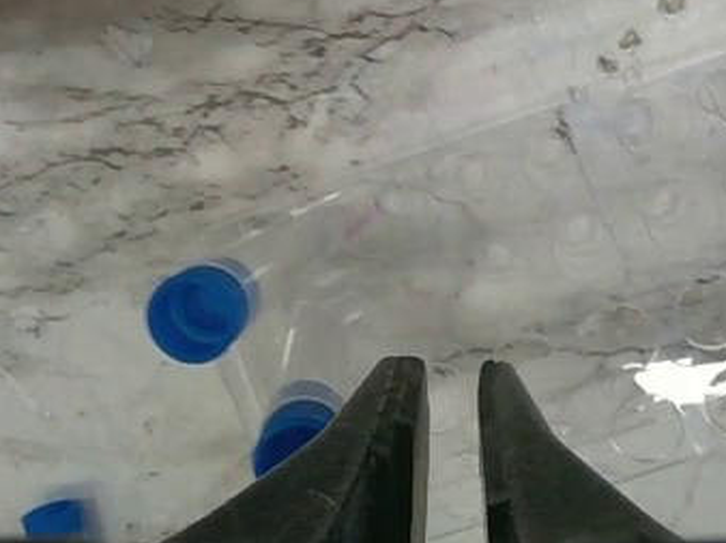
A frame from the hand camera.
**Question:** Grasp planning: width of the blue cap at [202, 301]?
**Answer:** About 0.6 in.

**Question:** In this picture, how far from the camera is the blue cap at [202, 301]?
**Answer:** About 5.0 in.

